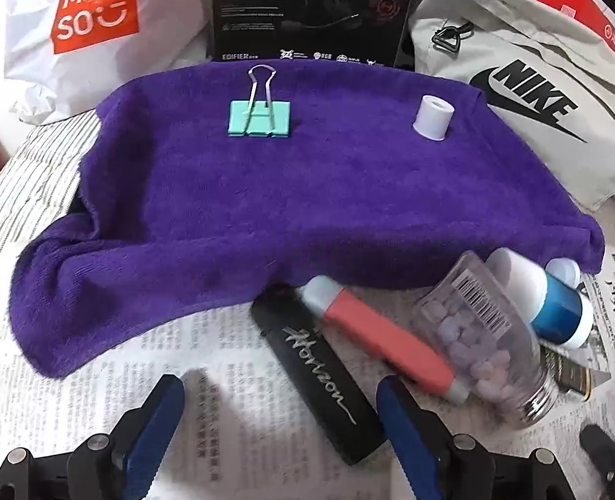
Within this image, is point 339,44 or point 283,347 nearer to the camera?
point 283,347

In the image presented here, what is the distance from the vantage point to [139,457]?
59mm

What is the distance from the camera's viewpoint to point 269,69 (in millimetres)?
227

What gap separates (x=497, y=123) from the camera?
0.24 meters

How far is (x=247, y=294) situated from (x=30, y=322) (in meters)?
0.10

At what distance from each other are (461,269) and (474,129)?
8.74 inches

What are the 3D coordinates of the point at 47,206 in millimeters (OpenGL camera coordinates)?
(-186, 41, -165)

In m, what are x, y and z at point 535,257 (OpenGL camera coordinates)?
(0.140, 0.002, -0.151)

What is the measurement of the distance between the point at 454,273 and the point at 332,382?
6.5 centimetres

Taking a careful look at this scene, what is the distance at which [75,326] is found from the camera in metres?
0.10

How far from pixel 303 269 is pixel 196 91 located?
0.641 ft

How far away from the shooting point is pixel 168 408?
0.279 feet

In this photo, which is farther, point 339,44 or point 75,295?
point 339,44

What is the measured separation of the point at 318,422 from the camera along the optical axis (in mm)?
104

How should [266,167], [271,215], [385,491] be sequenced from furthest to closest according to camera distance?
1. [266,167]
2. [271,215]
3. [385,491]

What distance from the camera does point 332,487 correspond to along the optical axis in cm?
9.2

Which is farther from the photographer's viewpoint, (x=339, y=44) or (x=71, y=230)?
(x=339, y=44)

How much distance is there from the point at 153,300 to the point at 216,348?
34 millimetres

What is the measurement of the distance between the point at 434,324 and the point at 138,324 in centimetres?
13.0

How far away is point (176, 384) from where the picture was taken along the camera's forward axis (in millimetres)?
96

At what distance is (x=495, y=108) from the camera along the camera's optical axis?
0.28 metres

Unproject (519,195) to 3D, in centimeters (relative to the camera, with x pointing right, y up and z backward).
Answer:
(18.1, 5.4, -21.7)

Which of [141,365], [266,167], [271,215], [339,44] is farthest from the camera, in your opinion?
[339,44]
